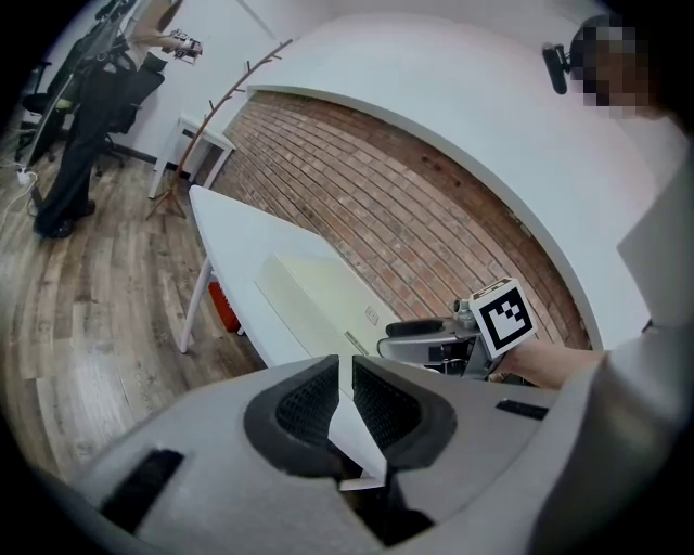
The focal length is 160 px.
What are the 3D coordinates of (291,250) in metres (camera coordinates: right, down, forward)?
(-0.140, -0.064, 0.404)

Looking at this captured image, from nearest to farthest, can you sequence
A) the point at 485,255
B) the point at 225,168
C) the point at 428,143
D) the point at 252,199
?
the point at 485,255 < the point at 428,143 < the point at 252,199 < the point at 225,168

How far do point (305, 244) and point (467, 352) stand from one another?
507 millimetres

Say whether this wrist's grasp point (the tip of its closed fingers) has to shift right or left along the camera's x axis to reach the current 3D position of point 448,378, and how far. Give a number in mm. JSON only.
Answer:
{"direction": "right", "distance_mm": 45}

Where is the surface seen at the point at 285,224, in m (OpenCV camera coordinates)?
(-0.208, -0.177, 0.535)

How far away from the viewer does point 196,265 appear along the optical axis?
0.905 m

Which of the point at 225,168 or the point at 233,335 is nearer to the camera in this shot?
the point at 233,335

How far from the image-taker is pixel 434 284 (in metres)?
0.627

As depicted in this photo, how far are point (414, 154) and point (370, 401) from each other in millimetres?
921

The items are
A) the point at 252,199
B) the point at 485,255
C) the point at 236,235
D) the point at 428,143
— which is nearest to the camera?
the point at 236,235

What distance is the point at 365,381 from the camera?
8.6cm

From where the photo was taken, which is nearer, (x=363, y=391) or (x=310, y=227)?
(x=363, y=391)

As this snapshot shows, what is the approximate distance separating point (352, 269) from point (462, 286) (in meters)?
0.478

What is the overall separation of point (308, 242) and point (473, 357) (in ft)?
1.808

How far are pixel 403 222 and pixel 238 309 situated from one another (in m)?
0.684

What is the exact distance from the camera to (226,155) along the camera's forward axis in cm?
112.8

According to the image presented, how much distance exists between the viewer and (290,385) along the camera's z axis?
2.77 inches

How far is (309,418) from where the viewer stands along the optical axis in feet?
0.242

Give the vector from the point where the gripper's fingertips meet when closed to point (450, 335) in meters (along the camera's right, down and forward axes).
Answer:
(0.113, 0.016, 0.055)

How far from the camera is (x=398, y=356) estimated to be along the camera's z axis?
18.9cm

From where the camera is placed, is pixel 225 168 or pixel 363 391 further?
pixel 225 168

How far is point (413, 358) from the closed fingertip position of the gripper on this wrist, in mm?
114

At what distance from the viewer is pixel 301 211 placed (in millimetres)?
853

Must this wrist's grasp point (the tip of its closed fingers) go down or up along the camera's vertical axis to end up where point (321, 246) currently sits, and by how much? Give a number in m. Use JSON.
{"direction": "up", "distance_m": 0.174}

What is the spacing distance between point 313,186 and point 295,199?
5.22 inches

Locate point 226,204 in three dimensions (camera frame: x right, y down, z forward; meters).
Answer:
(-0.287, -0.172, 0.323)

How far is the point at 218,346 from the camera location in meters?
0.679
